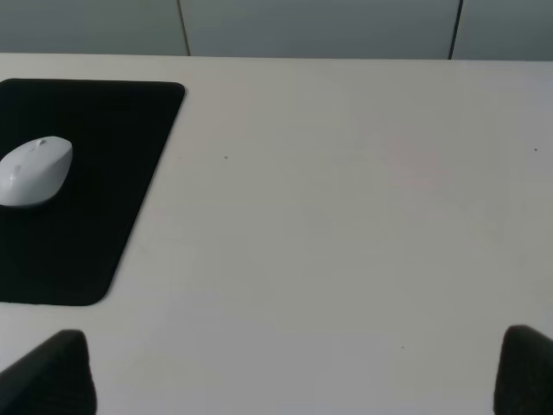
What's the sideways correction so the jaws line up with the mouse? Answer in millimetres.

231 to the left

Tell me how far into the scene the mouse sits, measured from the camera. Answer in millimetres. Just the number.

496

